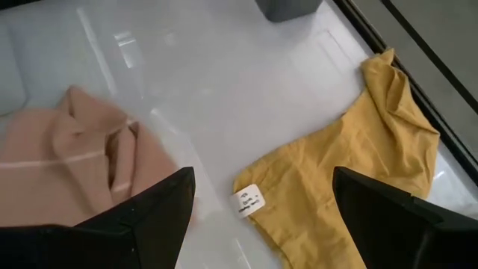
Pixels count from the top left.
fingertip aim correction toward the mustard cloth near (x=310, y=183): Right: 88 mm, then down: 138 mm.
remaining stroke from the fingertips to the pink cloth near (x=71, y=161): 182 mm.
lateral correction for the pink cloth near (x=71, y=161): Left: 234 mm.
